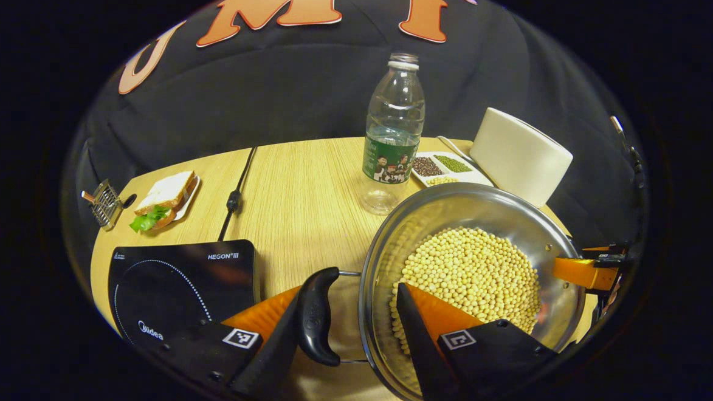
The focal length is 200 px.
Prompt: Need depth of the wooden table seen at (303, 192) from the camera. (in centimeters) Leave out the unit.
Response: 27.3

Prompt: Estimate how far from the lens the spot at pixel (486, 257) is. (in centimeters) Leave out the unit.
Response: 17.9

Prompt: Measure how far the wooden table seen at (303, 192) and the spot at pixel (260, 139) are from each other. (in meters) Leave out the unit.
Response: 0.282

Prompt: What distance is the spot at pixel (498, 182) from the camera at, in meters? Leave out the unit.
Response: 0.332

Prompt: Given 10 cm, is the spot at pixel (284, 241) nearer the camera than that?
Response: nope

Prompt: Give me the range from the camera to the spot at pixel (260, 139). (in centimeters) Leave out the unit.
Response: 43.0

